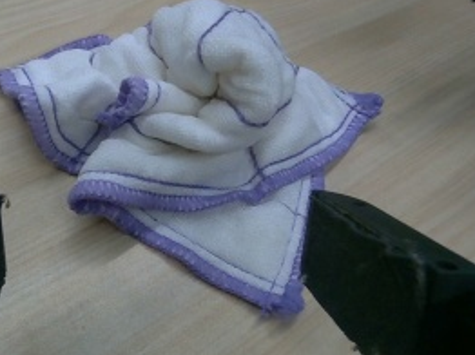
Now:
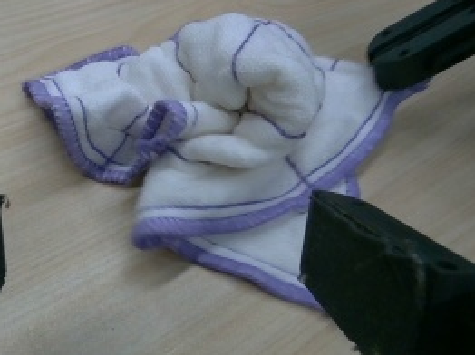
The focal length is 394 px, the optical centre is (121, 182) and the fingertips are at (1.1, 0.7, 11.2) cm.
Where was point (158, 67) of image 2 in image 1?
[130, 54]
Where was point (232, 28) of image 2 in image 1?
[203, 11]
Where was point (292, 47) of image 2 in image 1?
[263, 37]
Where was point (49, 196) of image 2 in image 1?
[19, 190]
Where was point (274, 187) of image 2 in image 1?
[229, 176]
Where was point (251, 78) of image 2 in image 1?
[216, 62]
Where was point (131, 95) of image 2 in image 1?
[103, 83]
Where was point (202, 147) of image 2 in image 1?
[159, 123]
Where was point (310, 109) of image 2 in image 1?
[273, 97]
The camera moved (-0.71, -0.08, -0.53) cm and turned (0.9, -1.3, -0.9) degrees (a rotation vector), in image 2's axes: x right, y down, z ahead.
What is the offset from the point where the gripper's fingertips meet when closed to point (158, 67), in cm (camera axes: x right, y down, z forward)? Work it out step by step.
Same point in image 1: (130, 54)
Lens distortion: small
Without the rotation = (130, 54) rotated by (-0.9, 1.3, 0.9) degrees = (141, 61)
Shift in x = 141 − 158 = -17 px
Pixels from centre = 141 − 121 = 20 px
Depth = (focal length × move right − pixels from centre × move ahead) / shift = (394 × (-0.71) − 20 × (-0.53)) / (-17) = (-279.74 − (-10.6)) / (-17) = -269.14 / (-17) = 15.8 cm
Right of the camera = (x − centre x) × depth / focal length = (158 − 121) × 15.8 / 394 = 1.5 cm
Down from the camera = (y − centre y) × depth / focal length = (67 − 182) × 15.8 / 394 = -4.6 cm
From the fingertips = (right, down, depth) − fingertips = (1.5, -4.6, 15.8) − (1.1, 0.7, 11.2) = (0.4, -5.3, 4.6) cm
Is that point where the fingertips would close? no
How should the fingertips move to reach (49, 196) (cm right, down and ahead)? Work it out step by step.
Same point in image 1: (19, 190)
Lens distortion: small
Without the rotation = (19, 190) rotated by (-0.9, 1.3, 0.9) degrees = (28, 195)
Shift in x = 28 − 49 = -21 px
Pixels from centre = 28 − 121 = -93 px
Depth = (focal length × move right − pixels from centre × move ahead) / shift = (394 × (-0.71) − (-93) × (-0.53)) / (-21) = (-279.74 − 49.29) / (-21) = -329.03 / (-21) = 15.7 cm
Right of the camera = (x − centre x) × depth / focal length = (49 − 121) × 15.7 / 394 = -2.9 cm
Down from the camera = (y − centre y) × depth / focal length = (196 − 182) × 15.7 / 394 = 0.6 cm
From the fingertips = (right, down, depth) − fingertips = (-2.9, 0.6, 15.7) − (1.1, 0.7, 11.2) = (-4.0, -0.1, 4.5) cm
Is that point where the fingertips would close? no
